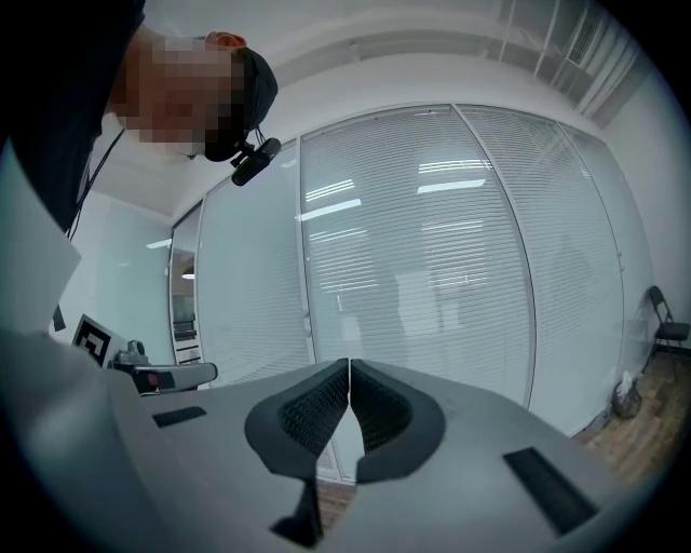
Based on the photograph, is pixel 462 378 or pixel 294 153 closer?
pixel 462 378

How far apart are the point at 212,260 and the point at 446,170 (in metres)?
1.590

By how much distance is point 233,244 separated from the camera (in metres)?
0.959

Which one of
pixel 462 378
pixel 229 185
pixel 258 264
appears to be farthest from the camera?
pixel 229 185

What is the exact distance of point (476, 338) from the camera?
546mm

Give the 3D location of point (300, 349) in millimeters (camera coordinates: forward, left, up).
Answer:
(767, 233, -361)

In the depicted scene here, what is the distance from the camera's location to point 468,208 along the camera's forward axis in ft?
1.939

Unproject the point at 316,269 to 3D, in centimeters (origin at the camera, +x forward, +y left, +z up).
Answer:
(78.0, 14.5, 4.0)

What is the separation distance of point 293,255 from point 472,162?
1.037m

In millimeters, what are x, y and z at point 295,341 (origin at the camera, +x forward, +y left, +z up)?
(778, 263, -326)

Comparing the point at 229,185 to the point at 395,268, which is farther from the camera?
the point at 229,185

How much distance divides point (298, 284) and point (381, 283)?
1.335ft

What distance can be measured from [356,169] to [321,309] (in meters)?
0.745

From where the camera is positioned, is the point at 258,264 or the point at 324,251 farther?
the point at 258,264

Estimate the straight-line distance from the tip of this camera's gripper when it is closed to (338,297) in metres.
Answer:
0.634

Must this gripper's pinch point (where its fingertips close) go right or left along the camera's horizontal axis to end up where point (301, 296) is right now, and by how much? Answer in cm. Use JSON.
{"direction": "left", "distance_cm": 21.6}

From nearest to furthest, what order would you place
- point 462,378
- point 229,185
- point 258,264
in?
point 462,378, point 258,264, point 229,185

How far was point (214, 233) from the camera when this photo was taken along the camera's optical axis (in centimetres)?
104.3

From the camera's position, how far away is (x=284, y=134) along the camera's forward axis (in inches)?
37.34

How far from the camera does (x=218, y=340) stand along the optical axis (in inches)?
37.08

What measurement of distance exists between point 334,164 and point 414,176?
0.443 m

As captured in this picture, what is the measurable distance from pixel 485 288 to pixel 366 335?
0.542 m

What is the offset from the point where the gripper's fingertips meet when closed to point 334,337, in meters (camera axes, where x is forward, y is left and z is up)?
(0.622, 0.052, -0.224)

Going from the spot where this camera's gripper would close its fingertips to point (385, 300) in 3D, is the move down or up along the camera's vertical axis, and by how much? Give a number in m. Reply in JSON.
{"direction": "down", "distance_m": 0.044}

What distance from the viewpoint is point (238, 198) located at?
100.3 centimetres

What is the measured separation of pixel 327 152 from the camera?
2.731ft

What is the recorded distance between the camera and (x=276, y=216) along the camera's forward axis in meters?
0.877
